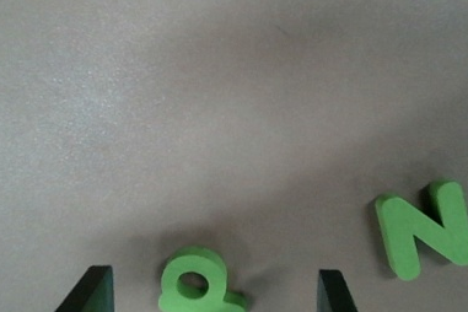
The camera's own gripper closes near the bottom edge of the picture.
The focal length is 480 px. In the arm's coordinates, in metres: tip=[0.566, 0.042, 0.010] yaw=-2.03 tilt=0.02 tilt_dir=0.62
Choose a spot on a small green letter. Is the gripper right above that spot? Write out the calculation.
Small green letter: at (211, 304)
Where the gripper would land: (216, 291)
Error right in the image ≈ -0.002 m
Error up in the image ≈ -0.005 m
Image right, in the arm's axes = (cos(yaw), sin(yaw)) = (cos(-2.03), sin(-2.03)) = (-0.443, -0.896)
Image up, in the arm's axes = (-sin(yaw), cos(yaw)) = (0.896, -0.443)
Move = error right × image right + error up × image up = -0.002 × (-0.443, -0.896) + (-0.005) × (0.896, -0.443) = (-0.004, 0.004) m
Target = tip + move = (0.566, 0.042) + (-0.004, 0.004) = (0.562, 0.046) m
Distance to move = √((-0.004)² + 0.004²) = 0.006 m
Lined up (within 0.02 m)? 0.006 < 0.02, so yes
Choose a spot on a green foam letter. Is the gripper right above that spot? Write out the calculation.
Green foam letter: at (403, 224)
Where the gripper would land: (216, 291)
Error right in the image ≈ 0.068 m
Error up in the image ≈ 0.023 m
Image right, in the arm's axes = (cos(yaw), sin(yaw)) = (cos(-2.03), sin(-2.03)) = (-0.443, -0.896)
Image up, in the arm's axes = (-sin(yaw), cos(yaw)) = (0.896, -0.443)
Move = error right × image right + error up × image up = 0.068 × (-0.443, -0.896) + 0.023 × (0.896, -0.443) = (-0.010, -0.071) m
Target = tip + move = (0.566, 0.042) + (-0.010, -0.071) = (0.556, -0.029) m
Distance to move = √((-0.010)² + (-0.071)²) = 0.072 m
Lined up (within 0.02 m)? 0.072 ≥ 0.02, so no
